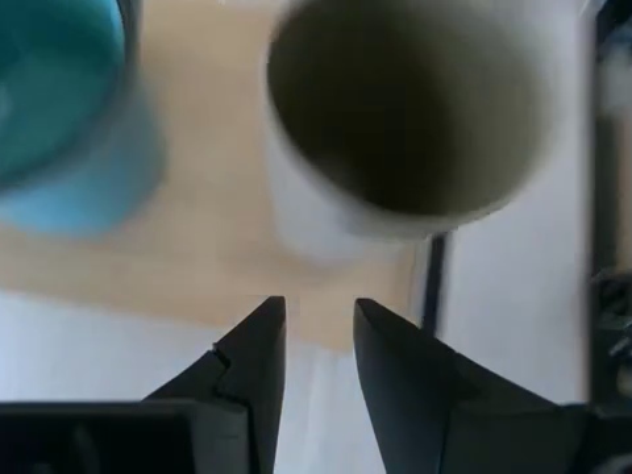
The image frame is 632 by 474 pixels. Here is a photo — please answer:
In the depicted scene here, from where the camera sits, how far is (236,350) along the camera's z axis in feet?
0.24

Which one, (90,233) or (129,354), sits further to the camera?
(129,354)

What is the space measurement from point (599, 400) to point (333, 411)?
253 millimetres

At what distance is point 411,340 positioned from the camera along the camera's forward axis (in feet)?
0.27

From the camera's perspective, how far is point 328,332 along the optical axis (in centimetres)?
24.4

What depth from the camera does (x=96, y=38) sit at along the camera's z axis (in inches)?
8.25

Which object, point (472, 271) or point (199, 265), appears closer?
point (199, 265)

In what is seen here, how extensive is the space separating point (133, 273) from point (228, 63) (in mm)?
146

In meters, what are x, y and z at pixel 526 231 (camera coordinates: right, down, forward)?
(0.214, -0.006, 0.454)

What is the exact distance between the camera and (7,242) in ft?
0.73

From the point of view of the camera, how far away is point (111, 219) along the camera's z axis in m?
0.22

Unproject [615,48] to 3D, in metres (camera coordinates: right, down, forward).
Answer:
(0.328, -0.208, 0.493)

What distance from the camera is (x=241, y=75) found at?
0.27 metres

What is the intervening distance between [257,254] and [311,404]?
7.52 inches

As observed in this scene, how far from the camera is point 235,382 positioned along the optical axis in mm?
63

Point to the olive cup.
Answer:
[404,105]

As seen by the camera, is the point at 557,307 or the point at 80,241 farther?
the point at 557,307

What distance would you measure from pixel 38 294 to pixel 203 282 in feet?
0.29
